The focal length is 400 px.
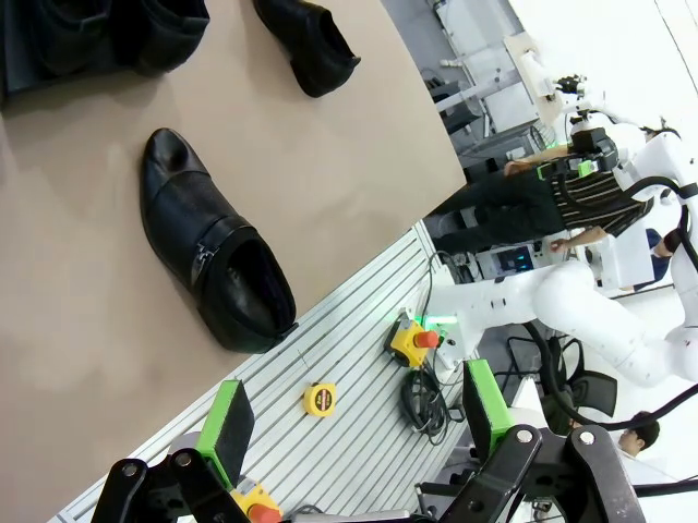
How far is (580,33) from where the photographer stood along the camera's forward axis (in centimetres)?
272.9

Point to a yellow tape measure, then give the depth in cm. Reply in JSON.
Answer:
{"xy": [319, 400], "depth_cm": 67.7}

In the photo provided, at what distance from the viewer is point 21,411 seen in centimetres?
26.1

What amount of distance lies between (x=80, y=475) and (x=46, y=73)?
393 millimetres

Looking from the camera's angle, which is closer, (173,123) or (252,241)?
(252,241)

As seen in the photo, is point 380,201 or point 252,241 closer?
point 252,241

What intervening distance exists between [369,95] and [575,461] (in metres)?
0.77

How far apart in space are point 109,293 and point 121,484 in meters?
0.33

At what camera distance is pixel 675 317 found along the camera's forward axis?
2806mm

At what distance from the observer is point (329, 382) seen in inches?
28.57

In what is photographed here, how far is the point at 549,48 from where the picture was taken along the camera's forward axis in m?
2.98

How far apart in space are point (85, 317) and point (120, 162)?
174mm

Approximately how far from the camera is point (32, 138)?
30.2 cm

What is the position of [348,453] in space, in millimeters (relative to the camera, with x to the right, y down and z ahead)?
(-5, 365, 724)

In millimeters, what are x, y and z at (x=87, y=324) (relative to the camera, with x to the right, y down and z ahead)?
(-262, 55, 331)

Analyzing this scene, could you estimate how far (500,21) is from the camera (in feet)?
10.34

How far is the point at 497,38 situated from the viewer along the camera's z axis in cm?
324.4

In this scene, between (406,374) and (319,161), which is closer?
(319,161)
